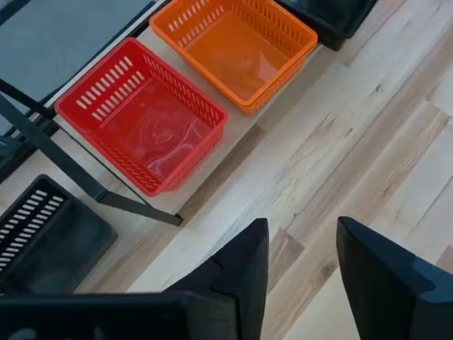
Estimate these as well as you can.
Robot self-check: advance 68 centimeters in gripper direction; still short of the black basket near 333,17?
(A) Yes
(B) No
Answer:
(B)
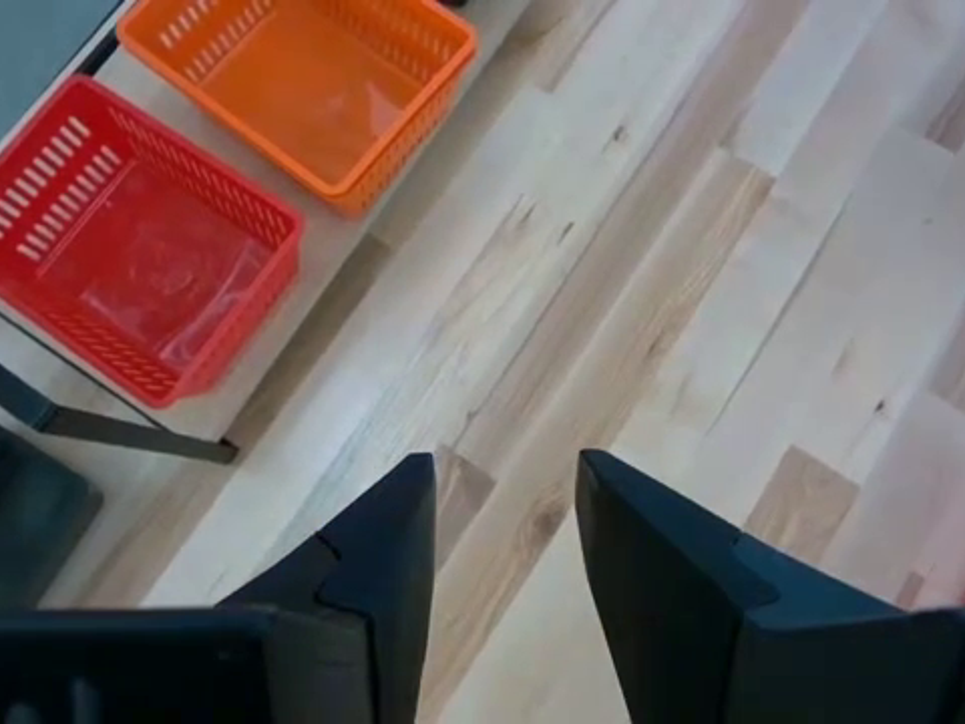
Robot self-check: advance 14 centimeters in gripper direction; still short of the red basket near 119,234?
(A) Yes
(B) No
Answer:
(A)
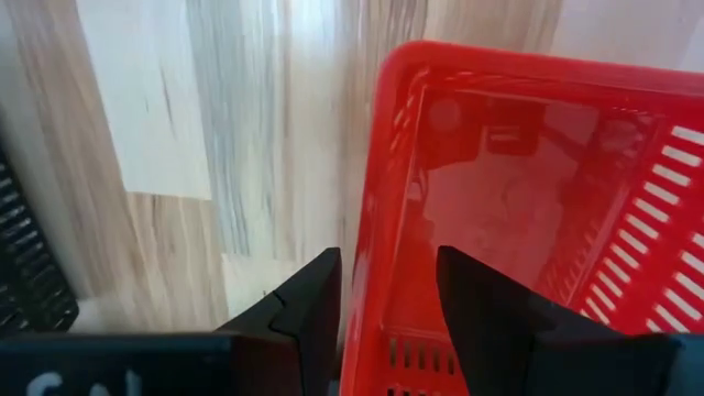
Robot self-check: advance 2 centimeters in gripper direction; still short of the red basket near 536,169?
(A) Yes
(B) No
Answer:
(A)
